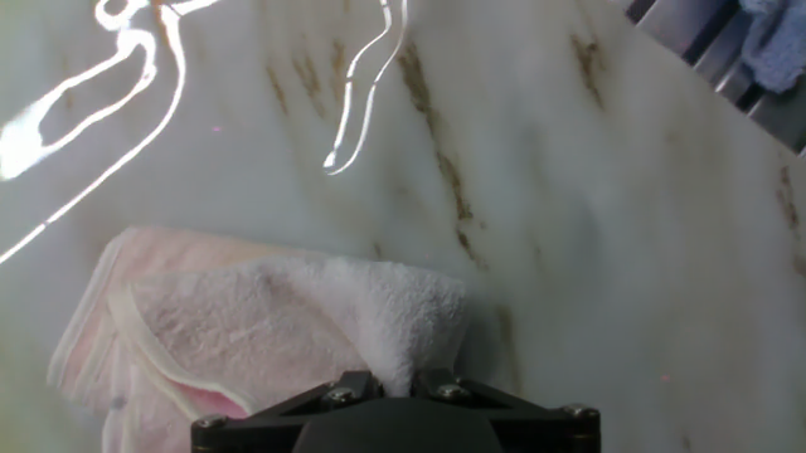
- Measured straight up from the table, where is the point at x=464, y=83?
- approx. 0.000m
